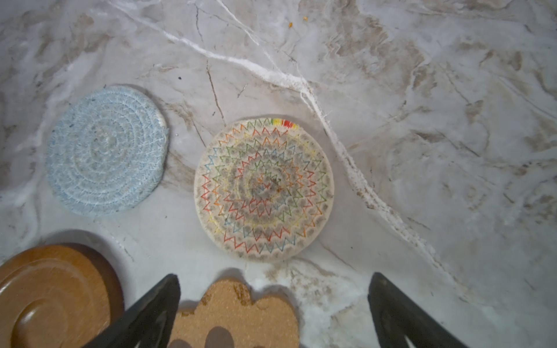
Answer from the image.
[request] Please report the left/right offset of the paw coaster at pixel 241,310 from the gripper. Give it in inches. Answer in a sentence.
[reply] Laterally, the paw coaster at pixel 241,310 lies away from the gripper tips by 0.8 inches left.
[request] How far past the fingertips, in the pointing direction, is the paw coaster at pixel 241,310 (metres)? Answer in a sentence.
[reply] The approach-axis offset between the TCP and the paw coaster at pixel 241,310 is 0.017 metres.
